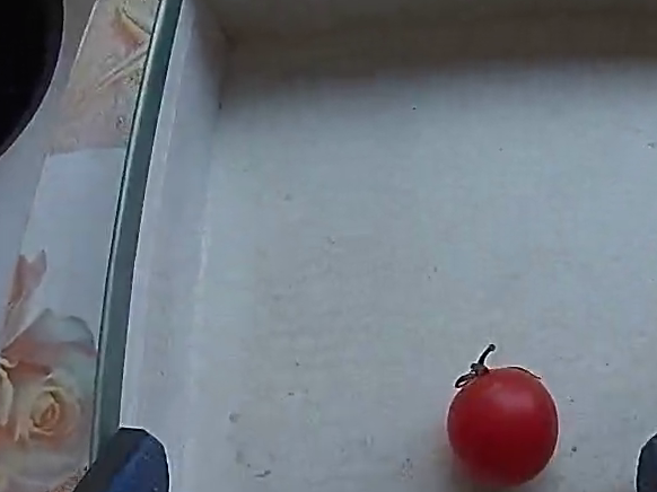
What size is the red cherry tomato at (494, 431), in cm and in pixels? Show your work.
Real span ≈ 2.0 cm
Endpoints: (468, 470), (534, 376)
Apparent span = sqrt((534 - 468)^2 + (470 - 376)^2) = 115 px
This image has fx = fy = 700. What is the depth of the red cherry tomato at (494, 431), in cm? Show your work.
Distance = focal length * real span / apparent span = 700 * 2.0 / 115 = 12.2 cm
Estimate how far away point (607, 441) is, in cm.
12.6
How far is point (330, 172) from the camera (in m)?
0.154
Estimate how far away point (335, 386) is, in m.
0.137
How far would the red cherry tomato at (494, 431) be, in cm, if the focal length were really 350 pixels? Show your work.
Distance = focal length * real span / apparent span = 350 * 2.0 / 115 = 6.1 cm
